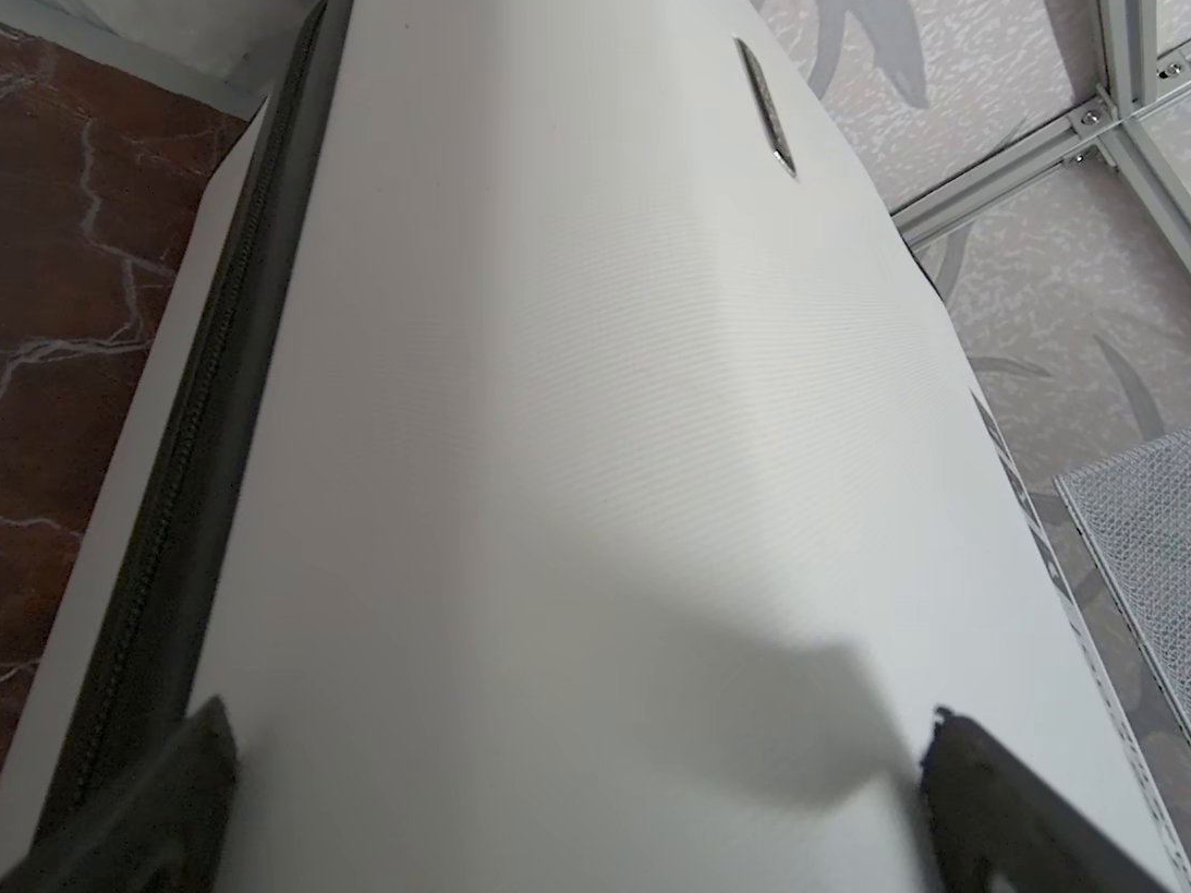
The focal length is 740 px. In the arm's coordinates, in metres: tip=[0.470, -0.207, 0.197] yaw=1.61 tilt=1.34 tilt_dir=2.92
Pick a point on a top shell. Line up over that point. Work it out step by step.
Top shell: at (555, 369)
Where the gripper would land: (572, 766)
Offset right in the picture ~ -0.021 m
Offset up in the picture ~ 0.039 m
Picture right, in the arm's axes = (cos(yaw), sin(yaw)) = (cos(1.61), sin(1.61)) = (-0.039, 0.999)
Picture up, in the arm's axes = (-sin(yaw), cos(yaw)) = (-0.999, -0.039)
Move = offset right * picture right + offset up * picture up = -0.021 * (-0.039, 0.999) + 0.039 * (-0.999, -0.039) = (-0.038, -0.023) m
Target = tip + move = (0.470, -0.207) + (-0.038, -0.023) = (0.432, -0.230) m
Distance to move = sqrt((-0.038)**2 + (-0.023)**2) = 0.044 m
Lined up before the move (within 0.02 m)? 0.044 >= 0.02, so no
